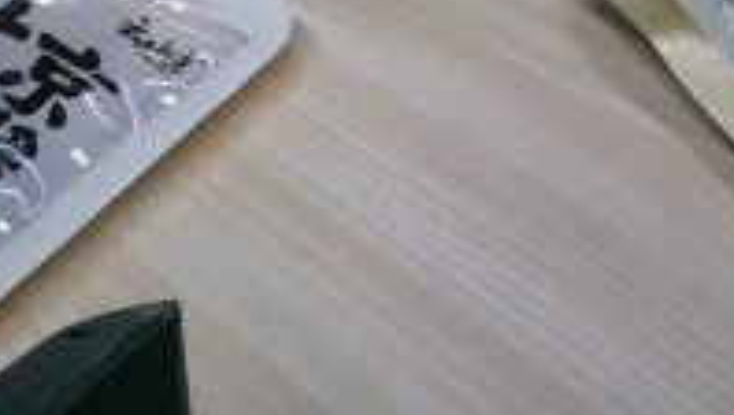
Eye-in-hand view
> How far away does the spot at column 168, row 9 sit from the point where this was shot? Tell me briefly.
Roughly 7.2 inches.
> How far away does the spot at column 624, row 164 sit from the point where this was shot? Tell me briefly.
Roughly 5.9 inches.
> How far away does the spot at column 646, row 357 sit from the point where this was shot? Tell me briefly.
Roughly 5.0 inches.
